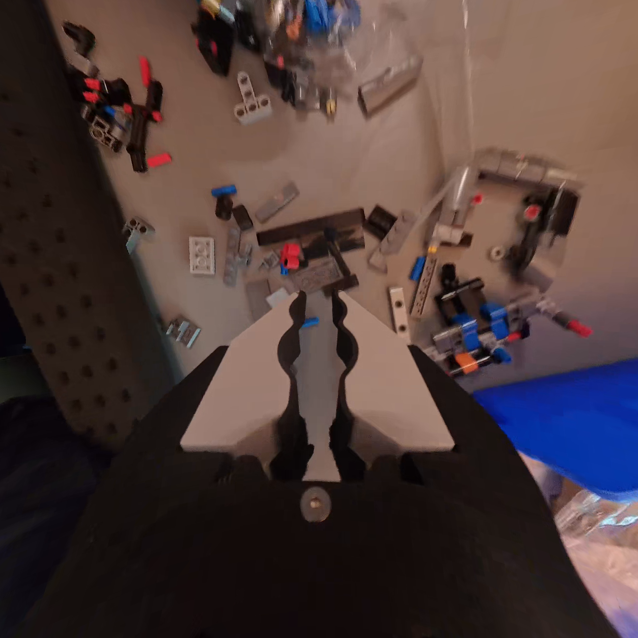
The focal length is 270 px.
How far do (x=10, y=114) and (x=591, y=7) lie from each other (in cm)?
33.9

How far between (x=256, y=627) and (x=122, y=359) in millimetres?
187

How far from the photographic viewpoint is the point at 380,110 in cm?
16.4

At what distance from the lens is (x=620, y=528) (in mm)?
146

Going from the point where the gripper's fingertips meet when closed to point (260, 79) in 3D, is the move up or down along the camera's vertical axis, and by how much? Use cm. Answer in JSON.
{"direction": "up", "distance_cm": 13.5}

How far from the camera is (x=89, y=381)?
18.4 cm

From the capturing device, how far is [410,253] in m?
0.174

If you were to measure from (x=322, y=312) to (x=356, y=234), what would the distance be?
0.055 metres

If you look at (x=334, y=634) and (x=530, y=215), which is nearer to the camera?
(x=334, y=634)

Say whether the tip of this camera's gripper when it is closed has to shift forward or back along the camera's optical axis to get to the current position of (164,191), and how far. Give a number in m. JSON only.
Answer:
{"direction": "forward", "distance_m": 0.031}

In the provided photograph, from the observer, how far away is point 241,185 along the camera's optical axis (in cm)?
17.8

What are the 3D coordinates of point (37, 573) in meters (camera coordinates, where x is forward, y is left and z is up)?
(0.135, 0.142, -0.128)

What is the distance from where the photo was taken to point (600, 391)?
139 mm

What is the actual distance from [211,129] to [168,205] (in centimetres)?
5.8

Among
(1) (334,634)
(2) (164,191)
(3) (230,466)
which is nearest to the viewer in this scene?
(1) (334,634)

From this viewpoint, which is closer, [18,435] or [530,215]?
[530,215]

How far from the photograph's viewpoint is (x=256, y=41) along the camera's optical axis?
154 mm

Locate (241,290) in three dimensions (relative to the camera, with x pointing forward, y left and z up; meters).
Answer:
(0.188, 0.054, 0.020)

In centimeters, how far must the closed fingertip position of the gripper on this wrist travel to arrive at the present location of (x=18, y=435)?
25.1

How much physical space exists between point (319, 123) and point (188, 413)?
0.592 ft

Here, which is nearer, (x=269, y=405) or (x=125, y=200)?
(x=269, y=405)

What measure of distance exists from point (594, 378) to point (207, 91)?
29.3 centimetres

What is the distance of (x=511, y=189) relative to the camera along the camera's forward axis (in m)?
0.163

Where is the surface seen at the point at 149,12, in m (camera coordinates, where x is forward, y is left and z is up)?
(0.167, 0.106, 0.191)

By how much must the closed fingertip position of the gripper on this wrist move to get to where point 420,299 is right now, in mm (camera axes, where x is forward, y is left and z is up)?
(22, -66, -2)

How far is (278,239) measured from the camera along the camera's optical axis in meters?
0.174

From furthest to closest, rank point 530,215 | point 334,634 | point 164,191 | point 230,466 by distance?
point 164,191, point 530,215, point 230,466, point 334,634
